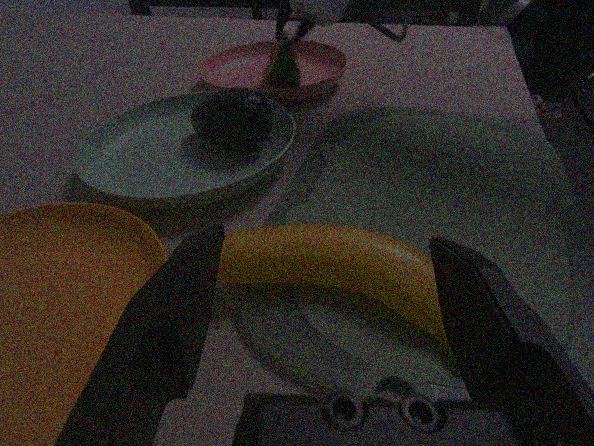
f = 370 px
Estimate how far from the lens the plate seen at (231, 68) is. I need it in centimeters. 50.2 centimeters
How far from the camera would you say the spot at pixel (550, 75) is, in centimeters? 193.4 centimeters
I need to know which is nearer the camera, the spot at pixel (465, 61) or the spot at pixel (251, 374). the spot at pixel (251, 374)
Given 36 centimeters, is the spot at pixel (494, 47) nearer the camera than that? no
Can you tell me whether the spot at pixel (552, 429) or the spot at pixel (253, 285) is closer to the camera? the spot at pixel (552, 429)
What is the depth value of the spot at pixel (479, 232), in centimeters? 23.9 centimeters
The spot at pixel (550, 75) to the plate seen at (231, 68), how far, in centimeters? 211.2 centimeters
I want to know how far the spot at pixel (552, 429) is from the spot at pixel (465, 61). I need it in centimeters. 53.6 centimeters
